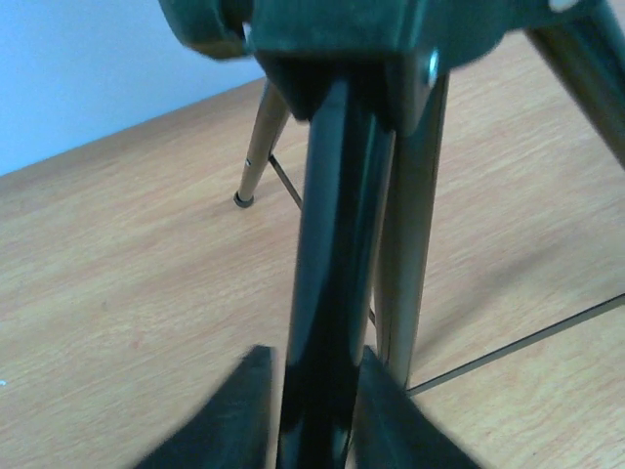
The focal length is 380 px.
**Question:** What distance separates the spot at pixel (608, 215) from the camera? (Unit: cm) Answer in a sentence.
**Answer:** By my estimate, the spot at pixel (608, 215) is 30.4 cm from the camera.

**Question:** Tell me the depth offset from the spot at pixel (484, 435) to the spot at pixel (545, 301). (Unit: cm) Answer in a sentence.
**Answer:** With the spot at pixel (484, 435) set to zero depth, the spot at pixel (545, 301) sits at 4.4 cm.

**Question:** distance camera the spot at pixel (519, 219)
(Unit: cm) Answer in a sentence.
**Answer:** The range from the camera to the spot at pixel (519, 219) is 31.6 cm.

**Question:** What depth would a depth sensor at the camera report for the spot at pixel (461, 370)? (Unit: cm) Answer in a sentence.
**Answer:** Relative to the camera, the spot at pixel (461, 370) sits at a depth of 25.0 cm.

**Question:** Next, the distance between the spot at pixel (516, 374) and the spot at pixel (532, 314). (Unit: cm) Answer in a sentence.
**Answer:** In the real scene, the spot at pixel (516, 374) and the spot at pixel (532, 314) are separated by 4.7 cm, point to point.

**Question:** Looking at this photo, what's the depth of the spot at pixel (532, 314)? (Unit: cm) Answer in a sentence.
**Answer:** The depth of the spot at pixel (532, 314) is 26.5 cm.

